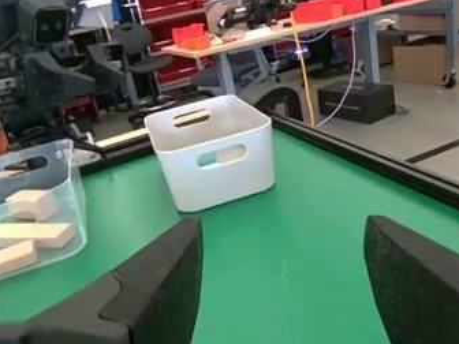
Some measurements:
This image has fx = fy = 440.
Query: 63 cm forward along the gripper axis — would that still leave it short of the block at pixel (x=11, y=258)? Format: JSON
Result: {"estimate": false}
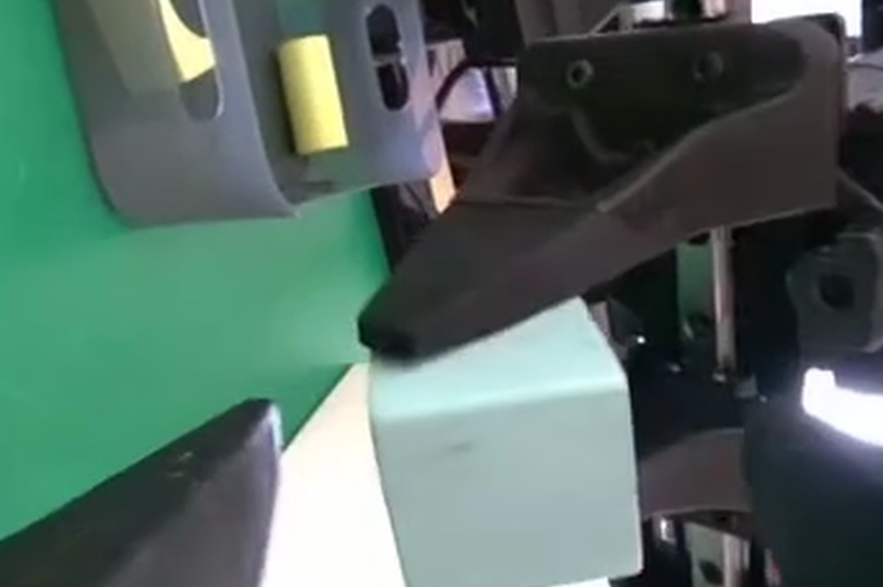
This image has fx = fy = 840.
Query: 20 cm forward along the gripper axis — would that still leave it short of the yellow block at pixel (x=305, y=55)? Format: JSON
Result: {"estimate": true}
